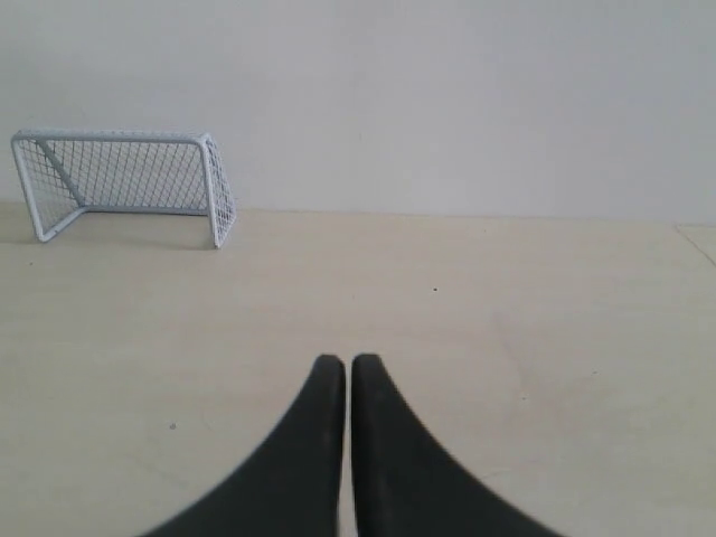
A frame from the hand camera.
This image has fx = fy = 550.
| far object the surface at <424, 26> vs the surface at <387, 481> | the surface at <424, 26> |
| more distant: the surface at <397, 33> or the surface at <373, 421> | the surface at <397, 33> |
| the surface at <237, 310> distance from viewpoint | 0.502 meters |
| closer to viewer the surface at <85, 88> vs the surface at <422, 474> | the surface at <422, 474> |
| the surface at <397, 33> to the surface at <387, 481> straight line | 0.565 meters |
